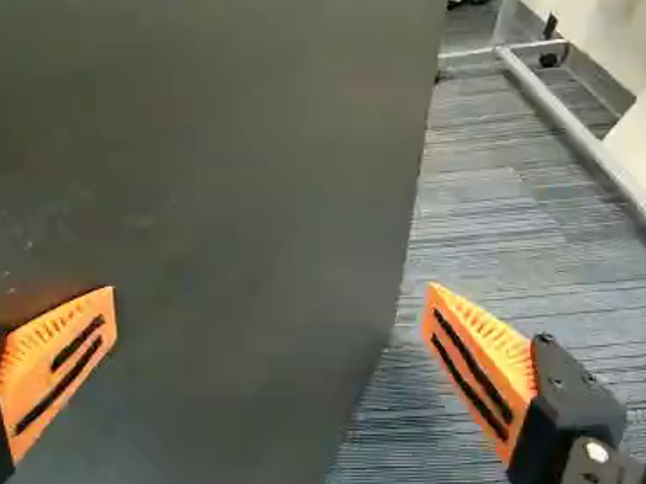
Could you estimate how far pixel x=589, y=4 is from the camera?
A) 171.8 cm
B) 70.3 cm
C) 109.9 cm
A
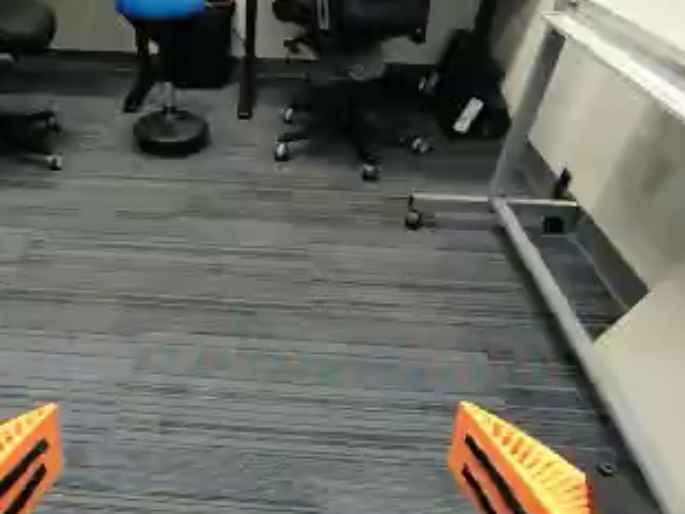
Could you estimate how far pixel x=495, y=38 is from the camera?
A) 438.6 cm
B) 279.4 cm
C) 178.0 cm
B
